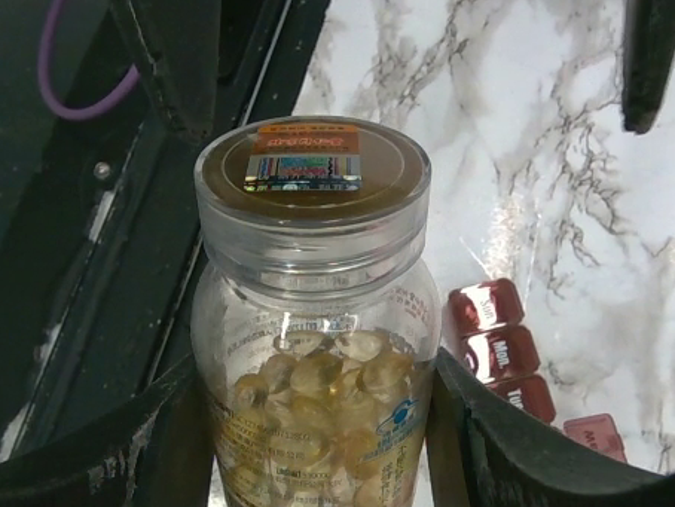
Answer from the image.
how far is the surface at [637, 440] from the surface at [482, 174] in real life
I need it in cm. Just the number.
18.6
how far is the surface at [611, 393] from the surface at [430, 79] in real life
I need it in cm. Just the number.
23.7
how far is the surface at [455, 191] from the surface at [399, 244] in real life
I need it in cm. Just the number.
30.0
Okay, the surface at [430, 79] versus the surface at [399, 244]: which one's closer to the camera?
surface at [399, 244]
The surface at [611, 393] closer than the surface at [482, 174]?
Yep
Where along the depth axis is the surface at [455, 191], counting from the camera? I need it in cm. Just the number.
38.2
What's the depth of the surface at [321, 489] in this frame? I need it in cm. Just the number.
11.5
